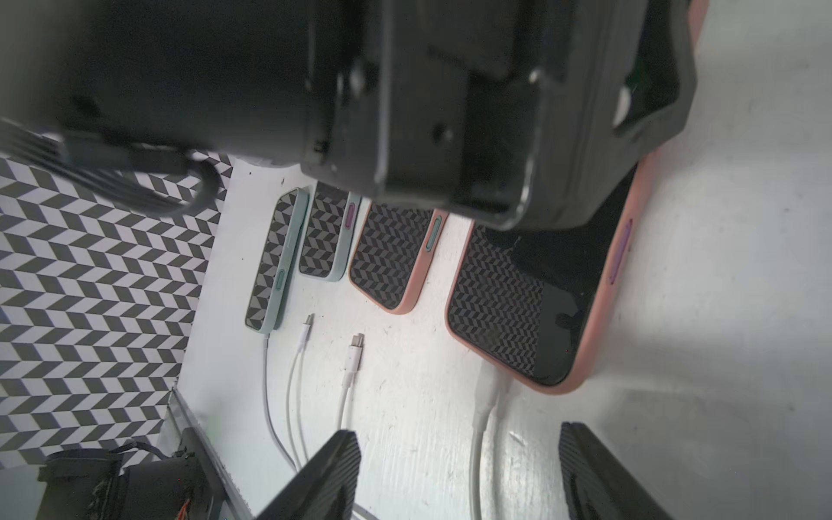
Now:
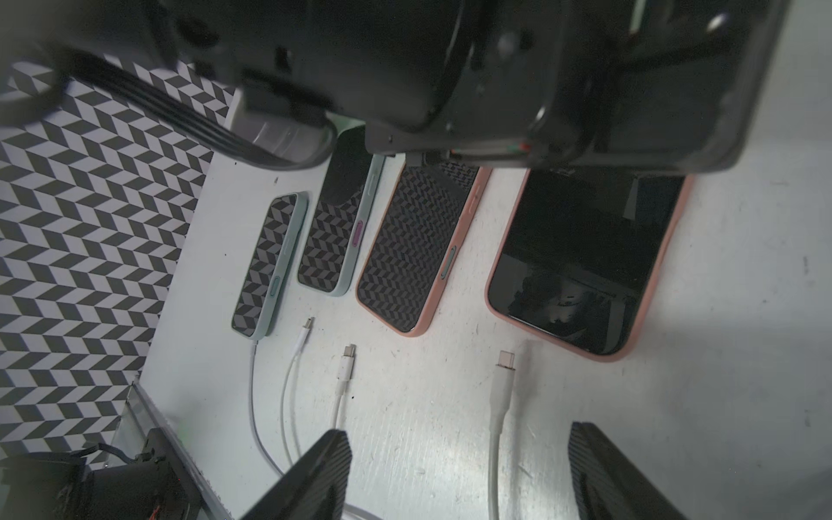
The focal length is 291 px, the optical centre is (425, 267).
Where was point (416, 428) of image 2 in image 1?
[408, 404]
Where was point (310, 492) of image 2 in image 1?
on the gripper
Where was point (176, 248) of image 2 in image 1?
[204, 261]
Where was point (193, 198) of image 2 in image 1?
[217, 212]
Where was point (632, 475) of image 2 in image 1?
on the gripper
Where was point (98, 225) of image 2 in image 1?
[135, 243]
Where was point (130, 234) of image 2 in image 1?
[163, 250]
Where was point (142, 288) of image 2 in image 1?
[176, 299]
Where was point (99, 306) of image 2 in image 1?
[139, 318]
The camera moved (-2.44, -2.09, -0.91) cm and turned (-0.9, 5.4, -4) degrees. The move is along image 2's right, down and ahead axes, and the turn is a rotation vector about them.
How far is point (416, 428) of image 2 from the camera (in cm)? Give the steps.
In image 1: (408, 404)
Lens distortion: small, but non-square pixels can throw off triangulation
Estimated depth ≈ 17.2 cm
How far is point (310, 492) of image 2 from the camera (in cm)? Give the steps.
In image 1: it moves with the camera, so can't triangulate
Estimated depth ≈ 7.7 cm
